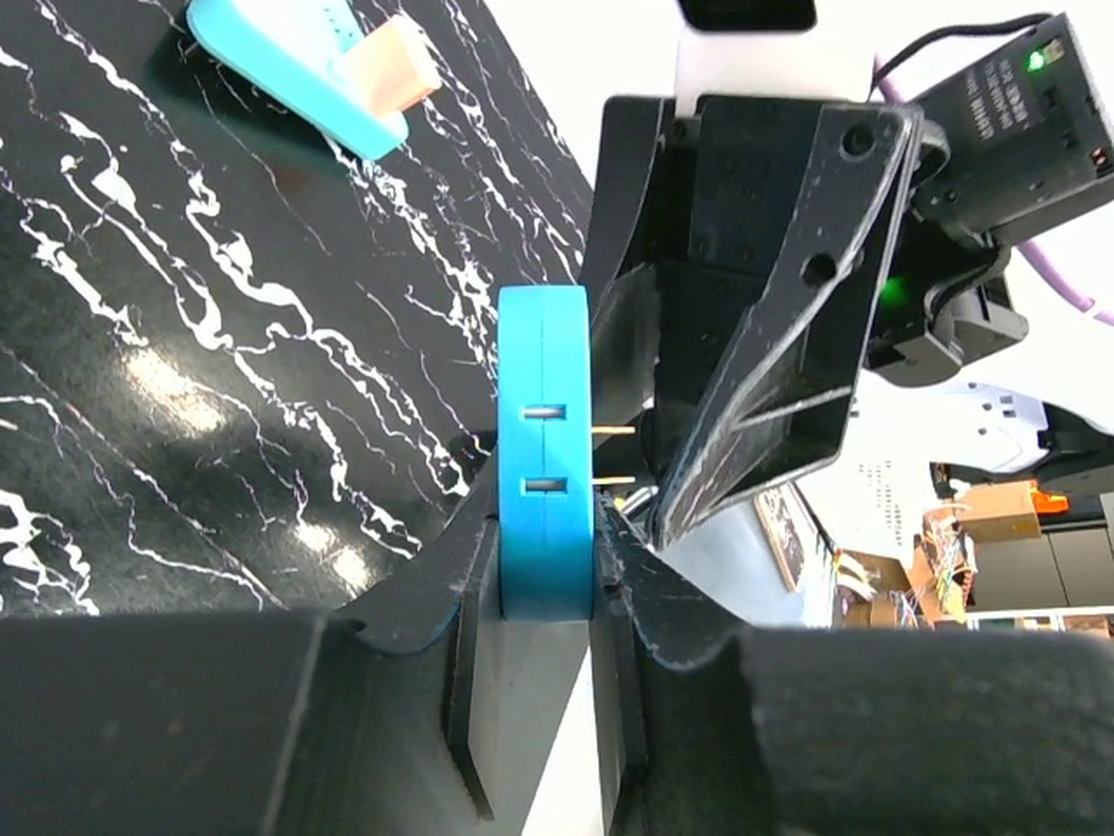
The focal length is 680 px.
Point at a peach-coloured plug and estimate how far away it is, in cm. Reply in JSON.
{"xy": [392, 67], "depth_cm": 39.5}
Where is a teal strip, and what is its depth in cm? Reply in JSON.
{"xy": [288, 61], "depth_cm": 36.3}
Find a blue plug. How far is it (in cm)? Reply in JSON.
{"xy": [543, 401], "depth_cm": 11.9}
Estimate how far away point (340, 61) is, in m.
0.394
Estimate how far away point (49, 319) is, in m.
0.285
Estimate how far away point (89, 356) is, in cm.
29.4
